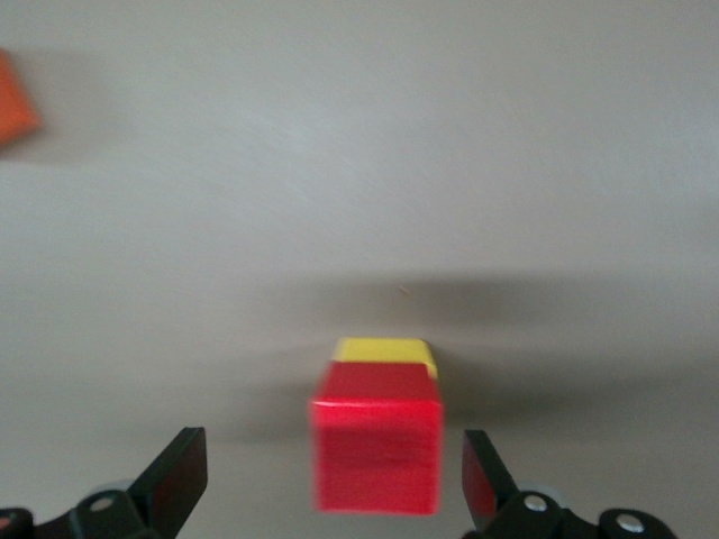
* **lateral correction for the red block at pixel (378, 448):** right
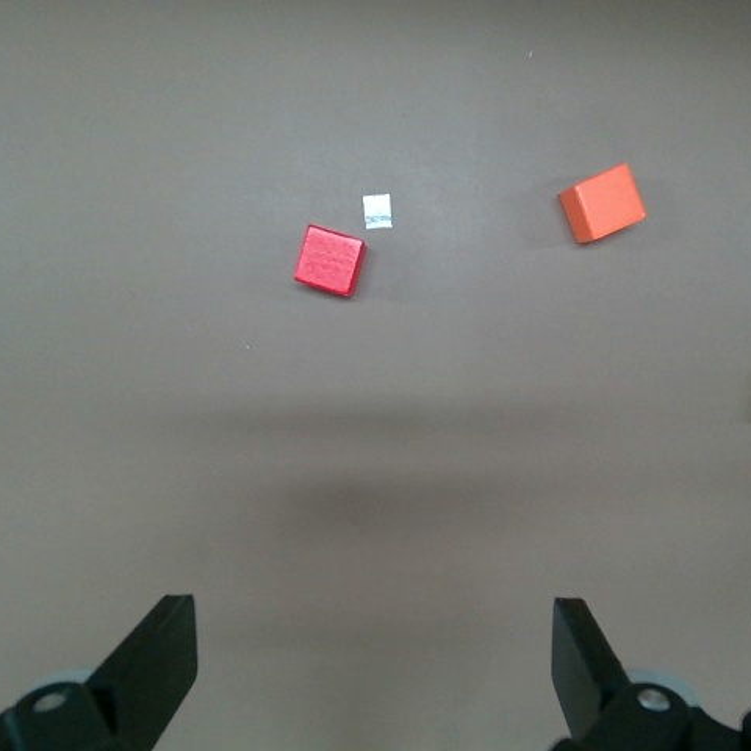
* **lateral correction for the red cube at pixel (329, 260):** left
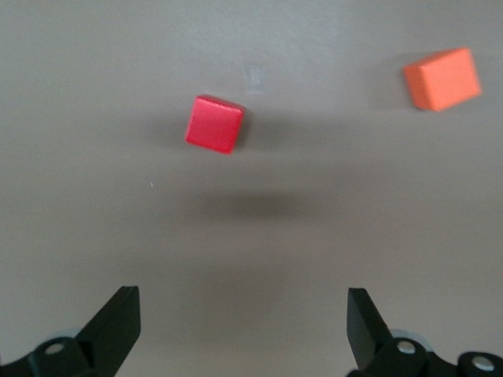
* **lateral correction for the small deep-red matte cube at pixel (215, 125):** left
